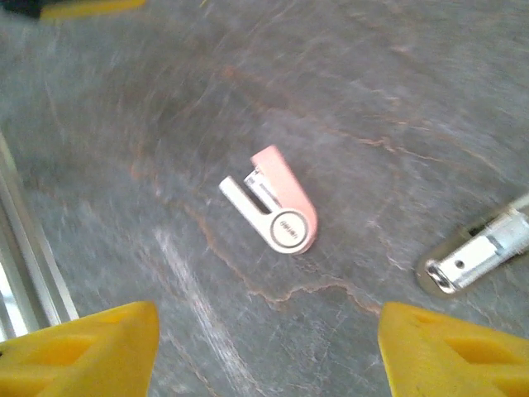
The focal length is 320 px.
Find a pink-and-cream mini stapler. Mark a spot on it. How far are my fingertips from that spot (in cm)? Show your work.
Where the fingertips would meet: at (269, 317), depth: about 9.3 cm
Pink-and-cream mini stapler: at (289, 227), depth: about 18.1 cm
Forward = object depth - fingertip depth = 18.1 - 9.3 = 8.8 cm
Right of the fingertips: about 1.2 cm
Down from the fingertips: about -1.7 cm
Distance = sqrt(forward^2 + right^2 + down^2) = sqrt(8.8^2 + 1.2^2 + (-1.7)^2) = 9.0 cm
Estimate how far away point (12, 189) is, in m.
0.261
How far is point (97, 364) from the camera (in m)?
0.062
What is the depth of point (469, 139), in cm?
19.6
